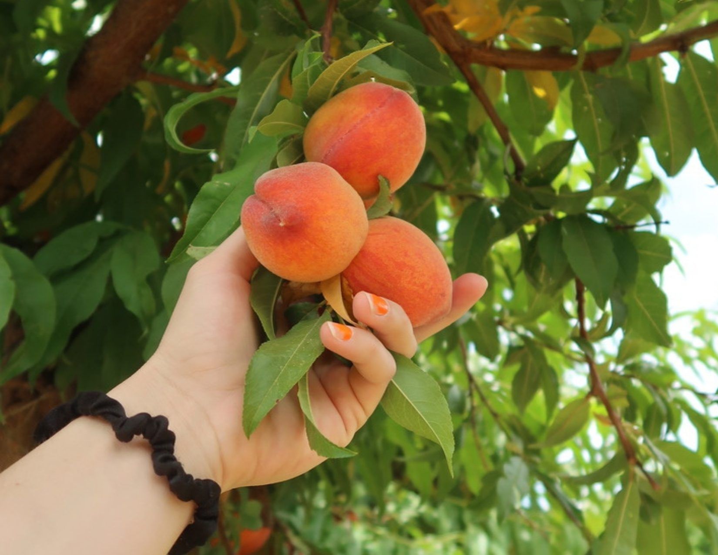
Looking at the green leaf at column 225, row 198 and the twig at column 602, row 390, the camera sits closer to the green leaf.
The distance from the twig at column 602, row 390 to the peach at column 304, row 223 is 39.9 centimetres.
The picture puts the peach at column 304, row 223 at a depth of 52.6 centimetres.
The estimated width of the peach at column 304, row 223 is 5.8 centimetres.
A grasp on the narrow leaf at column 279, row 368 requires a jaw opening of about 2.4 centimetres.
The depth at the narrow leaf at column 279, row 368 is 52.1 centimetres.
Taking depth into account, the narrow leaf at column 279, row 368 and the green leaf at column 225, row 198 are 10.3 centimetres apart.
